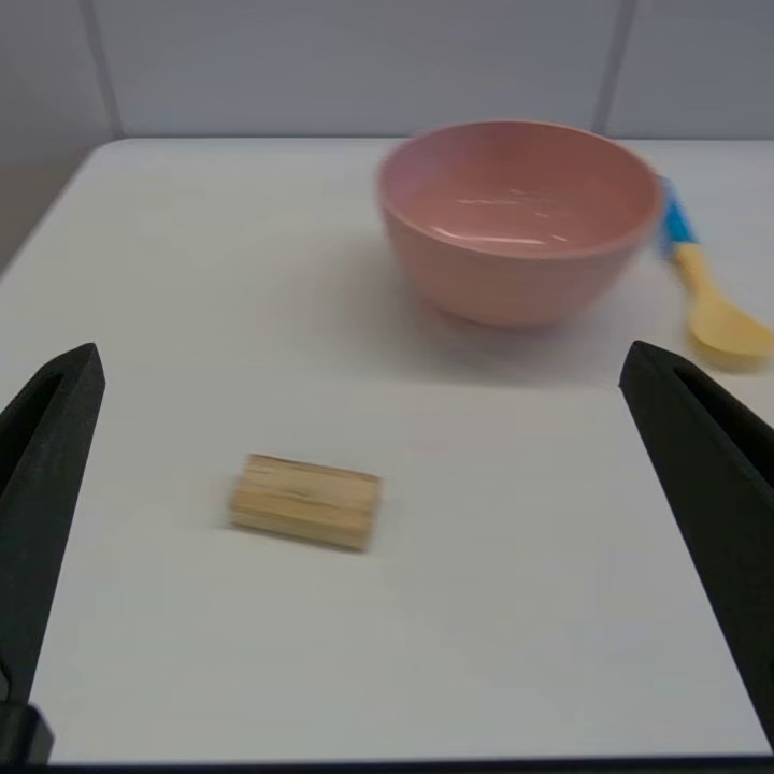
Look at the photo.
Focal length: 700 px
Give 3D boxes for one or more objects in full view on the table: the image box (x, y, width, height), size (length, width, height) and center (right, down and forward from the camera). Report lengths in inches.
wooden block: [231, 455, 150, 95], [2.3, 1.2, 0.6], [-1.4, 2.1, 11.8] in

